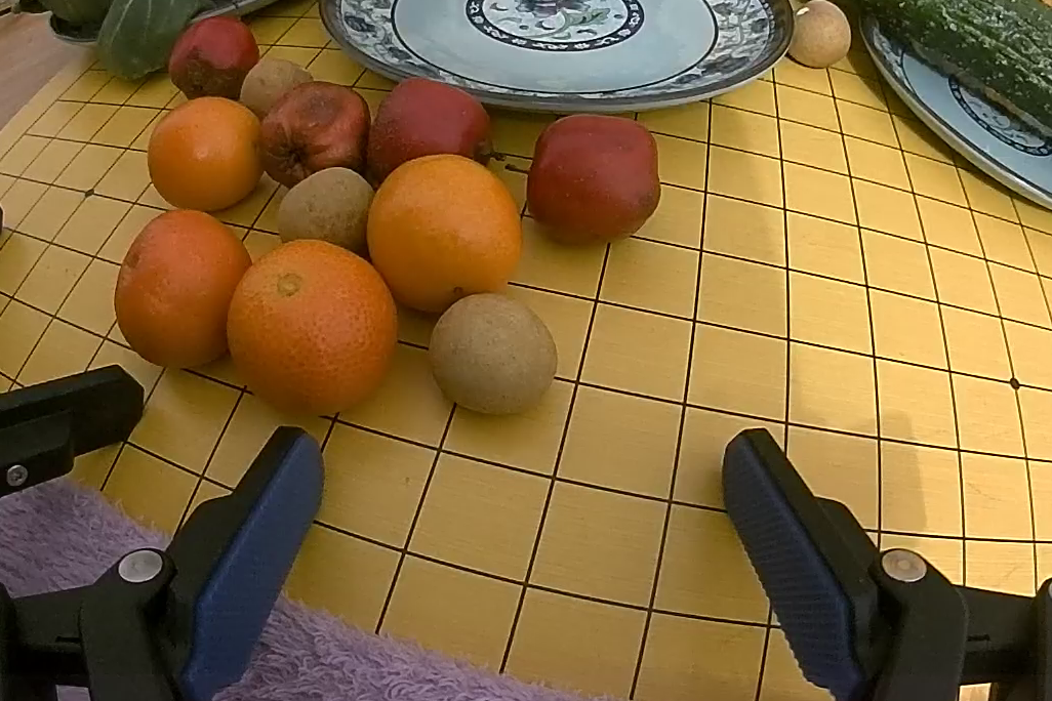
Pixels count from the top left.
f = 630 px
Imagine the robot picked up the blue-patterned plate at <536, 7> and placed it at the kiwi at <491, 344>. Would it have moved the object closer to the camera or farther from the camera?
closer
Is the kiwi thinner than 2 inches in width?
yes
quick depth q: does the orange at <446, 229> need to go farther from the cam or closer to the cam to get to the blue-patterned plate at <536, 7>?
farther
Which way, up or down in the image, would the orange at <446, 229> have to slide to end up at the kiwi?
down
